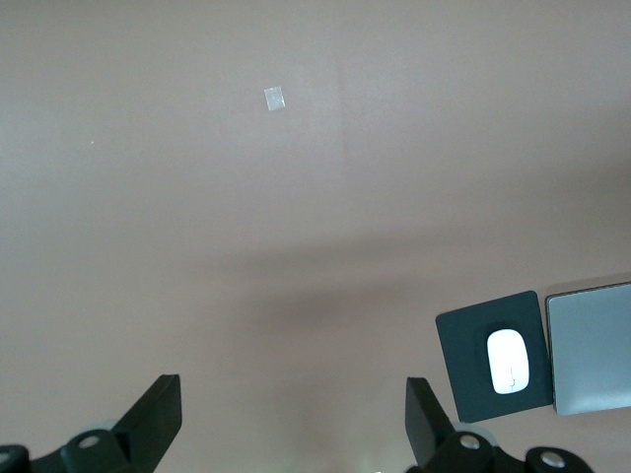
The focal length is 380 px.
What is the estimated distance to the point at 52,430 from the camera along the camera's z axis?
66.7 centimetres

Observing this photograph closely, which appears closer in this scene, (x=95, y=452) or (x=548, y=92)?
(x=95, y=452)

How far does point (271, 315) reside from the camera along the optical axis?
0.61 meters

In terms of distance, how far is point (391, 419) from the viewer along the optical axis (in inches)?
25.44

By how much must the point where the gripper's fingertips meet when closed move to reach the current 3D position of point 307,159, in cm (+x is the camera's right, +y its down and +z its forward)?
(-0.7, -18.2, 39.8)

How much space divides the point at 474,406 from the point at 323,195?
1.416 ft

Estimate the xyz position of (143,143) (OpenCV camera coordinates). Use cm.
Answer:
(-26.0, -14.4, 56.3)

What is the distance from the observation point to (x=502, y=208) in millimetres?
569

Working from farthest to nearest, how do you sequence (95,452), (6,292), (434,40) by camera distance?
(6,292)
(434,40)
(95,452)

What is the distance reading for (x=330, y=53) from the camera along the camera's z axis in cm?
53.1

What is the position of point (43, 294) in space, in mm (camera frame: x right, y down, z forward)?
(-447, 87, 616)

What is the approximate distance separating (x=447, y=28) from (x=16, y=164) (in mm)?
661

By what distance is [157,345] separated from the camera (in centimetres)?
62.9

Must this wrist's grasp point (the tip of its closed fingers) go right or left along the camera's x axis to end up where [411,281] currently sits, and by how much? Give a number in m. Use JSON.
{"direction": "right", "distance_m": 0.155}

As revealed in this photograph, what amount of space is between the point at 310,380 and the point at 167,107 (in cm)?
48.1

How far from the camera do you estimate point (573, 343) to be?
602mm

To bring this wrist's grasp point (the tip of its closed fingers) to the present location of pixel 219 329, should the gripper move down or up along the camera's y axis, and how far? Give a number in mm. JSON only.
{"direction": "down", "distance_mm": 82}

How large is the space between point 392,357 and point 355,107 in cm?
39.4

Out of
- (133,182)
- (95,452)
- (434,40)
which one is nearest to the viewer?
(95,452)

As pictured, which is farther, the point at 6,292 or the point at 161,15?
the point at 6,292

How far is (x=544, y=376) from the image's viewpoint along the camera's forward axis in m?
0.62

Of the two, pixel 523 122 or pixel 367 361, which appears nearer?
pixel 523 122

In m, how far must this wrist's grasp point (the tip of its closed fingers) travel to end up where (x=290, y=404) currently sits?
0.53

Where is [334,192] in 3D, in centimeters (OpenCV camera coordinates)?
(2.4, -7.2, 57.2)

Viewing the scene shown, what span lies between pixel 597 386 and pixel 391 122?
0.54 metres

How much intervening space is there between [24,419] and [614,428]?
1012mm

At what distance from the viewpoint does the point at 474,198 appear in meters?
0.57
